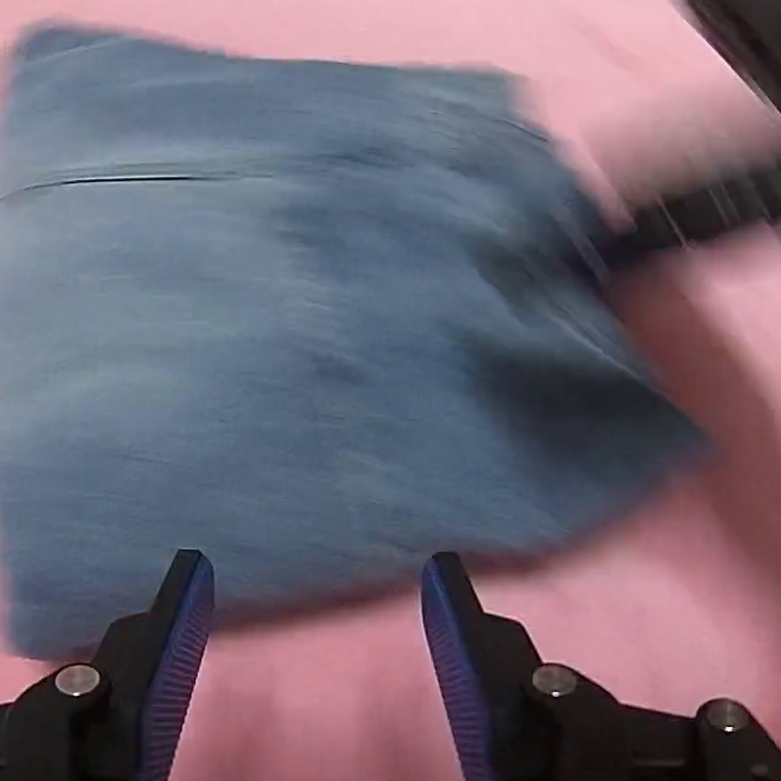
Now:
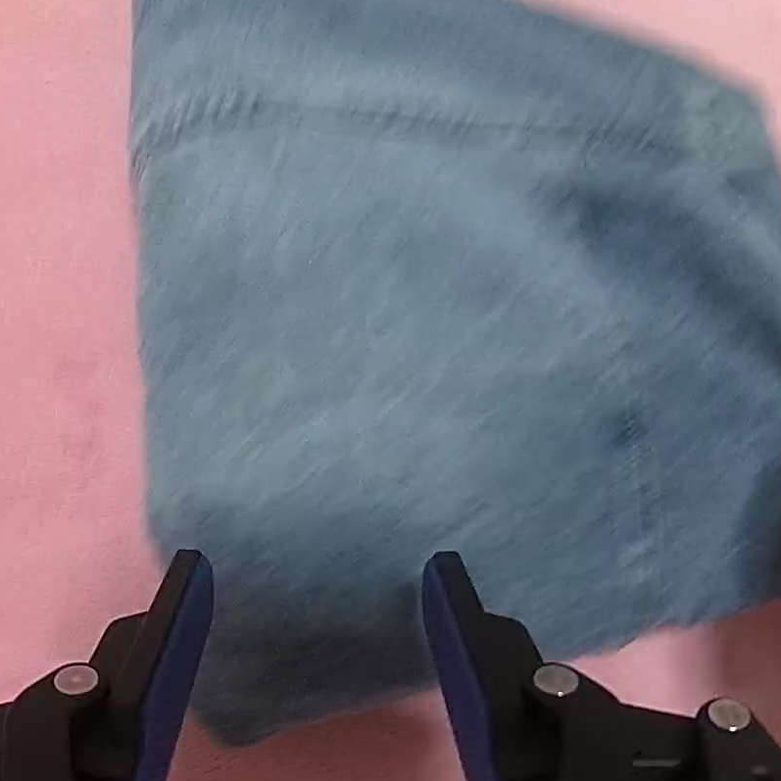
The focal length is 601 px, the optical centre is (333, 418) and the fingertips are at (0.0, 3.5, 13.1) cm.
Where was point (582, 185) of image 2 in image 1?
[309, 197]
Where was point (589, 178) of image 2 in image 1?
[316, 191]
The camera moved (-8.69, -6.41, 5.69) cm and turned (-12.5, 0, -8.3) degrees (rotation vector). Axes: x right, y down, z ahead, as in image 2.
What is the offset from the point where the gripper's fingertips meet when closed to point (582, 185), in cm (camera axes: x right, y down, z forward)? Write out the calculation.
Match in image 1: (309, 197)
Lens distortion: too large to triangulate
Depth by eye ≈ 17.5 cm
Right of the camera ≈ 8.2 cm
Down from the camera ≈ -7.6 cm
From the fingertips = (right, down, depth) − fingertips = (8.2, -7.6, 17.5) − (0.0, 3.5, 13.1) = (8.2, -11.1, 4.4) cm
Between the fingers? no
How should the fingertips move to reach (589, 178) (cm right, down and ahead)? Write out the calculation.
Match in image 1: (316, 191)
Lens distortion: too large to triangulate
Depth by eye ≈ 17.5 cm
Right of the camera ≈ 8.5 cm
Down from the camera ≈ -7.9 cm
From the fingertips = (right, down, depth) − fingertips = (8.5, -7.9, 17.5) − (0.0, 3.5, 13.1) = (8.5, -11.4, 4.4) cm
Between the fingers? no
